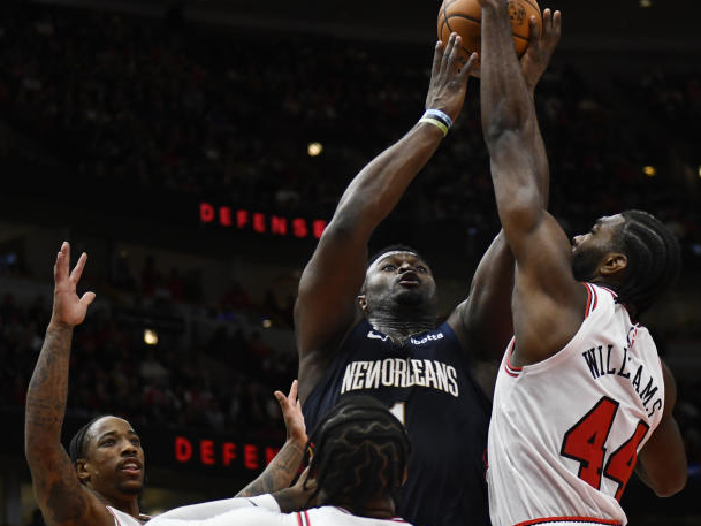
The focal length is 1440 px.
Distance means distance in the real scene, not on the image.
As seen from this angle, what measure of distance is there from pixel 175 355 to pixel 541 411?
795 inches

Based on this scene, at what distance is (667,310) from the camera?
3252 cm

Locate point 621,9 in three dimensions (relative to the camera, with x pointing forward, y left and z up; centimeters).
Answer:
(3399, -646, 605)

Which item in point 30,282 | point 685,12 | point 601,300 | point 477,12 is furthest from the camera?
point 685,12

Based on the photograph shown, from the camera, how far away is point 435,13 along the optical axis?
112 ft

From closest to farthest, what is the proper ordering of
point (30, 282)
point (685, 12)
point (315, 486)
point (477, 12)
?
point (315, 486) < point (477, 12) < point (30, 282) < point (685, 12)

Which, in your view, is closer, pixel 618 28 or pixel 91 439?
pixel 91 439

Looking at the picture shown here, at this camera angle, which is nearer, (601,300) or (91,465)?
(601,300)

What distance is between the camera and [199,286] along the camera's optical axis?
1156 inches

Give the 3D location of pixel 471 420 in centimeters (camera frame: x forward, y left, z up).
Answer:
(557, -47, -61)

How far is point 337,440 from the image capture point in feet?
12.9

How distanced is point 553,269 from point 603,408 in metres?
0.51

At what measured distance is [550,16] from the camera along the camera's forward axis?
5969 millimetres

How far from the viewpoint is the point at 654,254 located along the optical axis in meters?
5.16

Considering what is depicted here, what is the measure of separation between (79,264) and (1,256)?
22.2m

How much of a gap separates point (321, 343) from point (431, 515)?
82cm

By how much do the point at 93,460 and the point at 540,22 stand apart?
2718 millimetres

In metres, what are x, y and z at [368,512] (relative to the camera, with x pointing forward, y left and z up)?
(3.97, -0.05, -0.69)

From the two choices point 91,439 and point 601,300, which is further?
point 91,439

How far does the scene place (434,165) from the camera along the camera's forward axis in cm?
3035

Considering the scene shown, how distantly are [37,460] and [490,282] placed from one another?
1.88 meters

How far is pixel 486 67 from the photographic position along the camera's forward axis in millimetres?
5286

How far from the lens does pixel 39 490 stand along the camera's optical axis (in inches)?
220
